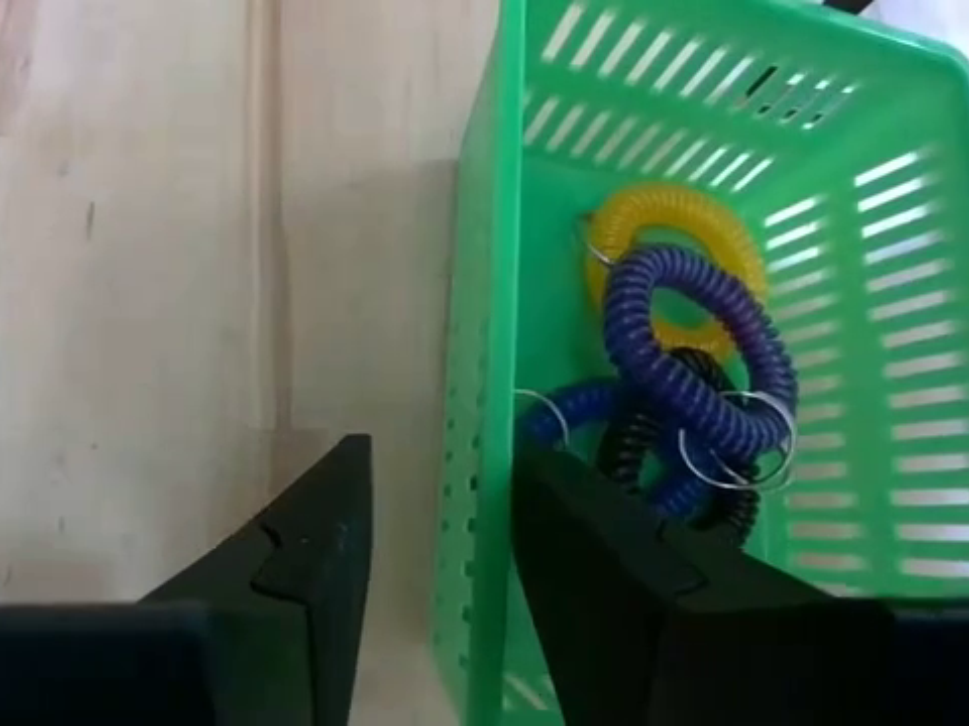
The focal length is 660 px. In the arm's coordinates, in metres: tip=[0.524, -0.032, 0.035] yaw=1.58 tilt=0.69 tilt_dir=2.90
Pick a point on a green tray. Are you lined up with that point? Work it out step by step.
Green tray: at (778, 103)
Going straight down, the gripper lands at: (454, 475)
Offset right in the picture ≈ 0.084 m
Offset up in the picture ≈ 0.092 m
Picture right, in the arm's axes = (cos(yaw), sin(yaw)) = (cos(1.58), sin(1.58)) = (-0.009, 1.000)
Picture up, in the arm's axes = (-sin(yaw), cos(yaw)) = (-1.000, -0.009)
Move = offset right × picture right + offset up × picture up = 0.084 × (-0.009, 1.000) + 0.092 × (-1.000, -0.009) = (-0.093, 0.083) m
Target = tip + move = (0.524, -0.032) + (-0.093, 0.083) = (0.431, 0.051) m
Distance to move = √((-0.093)² + 0.083²) = 0.125 m
Lined up (within 0.02 m)? 0.125 ≥ 0.02, so no
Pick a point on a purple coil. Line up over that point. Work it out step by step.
Purple coil: at (737, 432)
Going straight down, the gripper lands at: (454, 475)
Offset right in the picture ≈ 0.068 m
Offset up in the picture ≈ 0.013 m
Picture right, in the arm's axes = (cos(yaw), sin(yaw)) = (cos(1.58), sin(1.58)) = (-0.009, 1.000)
Picture up, in the arm's axes = (-sin(yaw), cos(yaw)) = (-1.000, -0.009)
Move = offset right × picture right + offset up × picture up = 0.068 × (-0.009, 1.000) + 0.013 × (-1.000, -0.009) = (-0.014, 0.068) m
Target = tip + move = (0.524, -0.032) + (-0.014, 0.068) = (0.510, 0.036) m
Distance to move = √((-0.014)² + 0.068²) = 0.069 m
Already lined up (within 0.02 m)? 0.069 ≥ 0.02, so no
